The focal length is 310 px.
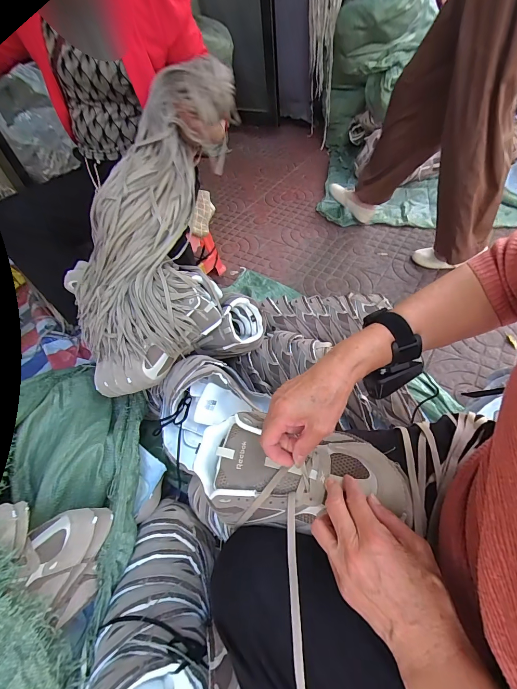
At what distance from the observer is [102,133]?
0.726m

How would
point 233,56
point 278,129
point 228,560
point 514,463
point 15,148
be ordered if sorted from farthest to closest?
1. point 278,129
2. point 233,56
3. point 15,148
4. point 228,560
5. point 514,463

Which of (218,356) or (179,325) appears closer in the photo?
(179,325)

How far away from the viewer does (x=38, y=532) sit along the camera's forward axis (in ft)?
1.606

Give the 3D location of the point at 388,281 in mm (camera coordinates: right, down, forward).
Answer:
(473, -227, 1124)

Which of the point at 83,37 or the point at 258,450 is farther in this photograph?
the point at 83,37

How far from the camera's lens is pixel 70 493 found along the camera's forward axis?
0.582 meters

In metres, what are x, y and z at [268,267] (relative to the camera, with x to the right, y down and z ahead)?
(0.038, -0.299, 1.207)

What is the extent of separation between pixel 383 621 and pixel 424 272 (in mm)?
1135

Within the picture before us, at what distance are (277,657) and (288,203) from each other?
1.562 m

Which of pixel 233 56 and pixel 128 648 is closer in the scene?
pixel 128 648

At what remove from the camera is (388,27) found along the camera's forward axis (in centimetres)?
132.7

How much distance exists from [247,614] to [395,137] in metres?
1.275

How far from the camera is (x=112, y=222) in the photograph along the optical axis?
0.600 metres

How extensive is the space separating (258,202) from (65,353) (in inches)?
42.67

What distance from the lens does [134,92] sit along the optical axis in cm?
67.3

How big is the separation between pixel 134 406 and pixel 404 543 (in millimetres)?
587

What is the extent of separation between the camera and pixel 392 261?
1.197m

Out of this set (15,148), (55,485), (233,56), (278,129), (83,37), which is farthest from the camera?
(278,129)

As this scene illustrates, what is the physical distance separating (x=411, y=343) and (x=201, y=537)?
0.505 metres

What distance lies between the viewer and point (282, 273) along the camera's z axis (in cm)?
118.0

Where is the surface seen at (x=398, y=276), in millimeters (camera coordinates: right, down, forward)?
(514, -250, 1140)

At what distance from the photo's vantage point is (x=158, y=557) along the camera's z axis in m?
0.535
